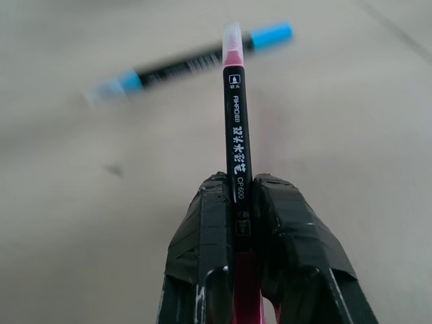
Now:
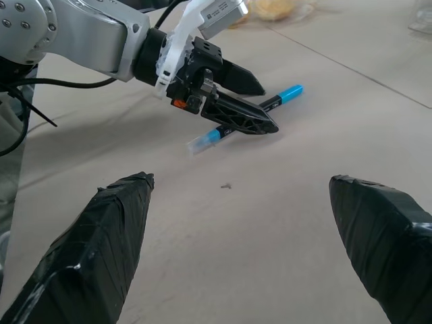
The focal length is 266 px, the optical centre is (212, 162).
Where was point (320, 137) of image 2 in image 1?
[291, 115]
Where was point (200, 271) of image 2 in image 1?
out of view
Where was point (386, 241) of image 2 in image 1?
on the gripper
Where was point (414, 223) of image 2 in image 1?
on the gripper
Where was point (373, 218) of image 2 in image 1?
on the gripper
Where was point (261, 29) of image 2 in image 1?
out of view
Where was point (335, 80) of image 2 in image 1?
[348, 26]
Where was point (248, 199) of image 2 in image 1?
[136, 201]
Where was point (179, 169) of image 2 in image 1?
[61, 125]
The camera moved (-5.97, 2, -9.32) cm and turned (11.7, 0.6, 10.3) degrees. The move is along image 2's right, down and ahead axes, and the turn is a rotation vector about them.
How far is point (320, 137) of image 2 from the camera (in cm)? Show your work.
In image 1: (291, 115)
Lens distortion: small
With the camera's turn undone = (291, 115) rotated by (-11.7, -0.6, -10.3) degrees = (282, 157)
Shift in x = 282 − 320 = -38 px
Pixels from centre = 282 − 212 = 70 px
Depth = (focal length × move right − pixels from centre × move ahead) / shift = (266 × (-5.97) − 70 × (-9.32)) / (-38) = (-1588.02 − (-652.4)) / (-38) = -935.62 / (-38) = 24.6 cm
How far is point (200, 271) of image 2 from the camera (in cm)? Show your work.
In image 1: out of view, so can't triangulate
Estimated depth ≈ 17.8 cm
